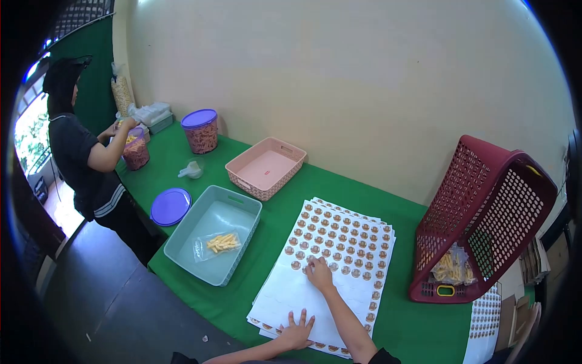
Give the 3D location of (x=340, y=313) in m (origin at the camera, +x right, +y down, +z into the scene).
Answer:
(0.110, 0.337, 0.355)

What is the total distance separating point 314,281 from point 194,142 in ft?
2.815

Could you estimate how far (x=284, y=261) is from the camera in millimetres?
538

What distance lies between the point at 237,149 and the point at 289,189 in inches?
16.71

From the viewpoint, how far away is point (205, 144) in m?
0.901

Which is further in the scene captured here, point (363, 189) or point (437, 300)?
point (363, 189)

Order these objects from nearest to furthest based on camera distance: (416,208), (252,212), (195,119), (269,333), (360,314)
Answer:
(269,333) → (360,314) → (252,212) → (416,208) → (195,119)

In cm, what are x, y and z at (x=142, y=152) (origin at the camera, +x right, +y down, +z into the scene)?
(-86.9, -13.7, 78.5)

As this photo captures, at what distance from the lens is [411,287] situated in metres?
0.408

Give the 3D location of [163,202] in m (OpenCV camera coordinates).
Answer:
(-0.561, 0.111, 0.641)

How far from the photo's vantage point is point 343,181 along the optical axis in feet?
2.690

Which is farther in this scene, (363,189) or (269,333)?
(363,189)

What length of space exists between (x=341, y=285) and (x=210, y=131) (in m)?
0.909

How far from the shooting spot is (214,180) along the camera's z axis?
0.807 m

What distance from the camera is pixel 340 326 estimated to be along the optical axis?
1.078 feet

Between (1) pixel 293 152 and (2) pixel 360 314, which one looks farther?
(1) pixel 293 152

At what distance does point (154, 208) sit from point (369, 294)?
86.7 centimetres

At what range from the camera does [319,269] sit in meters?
0.481

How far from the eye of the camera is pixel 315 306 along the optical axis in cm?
44.0

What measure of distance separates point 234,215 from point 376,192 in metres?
0.610

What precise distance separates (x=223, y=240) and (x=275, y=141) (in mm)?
547

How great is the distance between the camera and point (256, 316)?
400 mm

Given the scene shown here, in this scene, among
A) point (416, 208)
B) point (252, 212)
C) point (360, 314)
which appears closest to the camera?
point (360, 314)
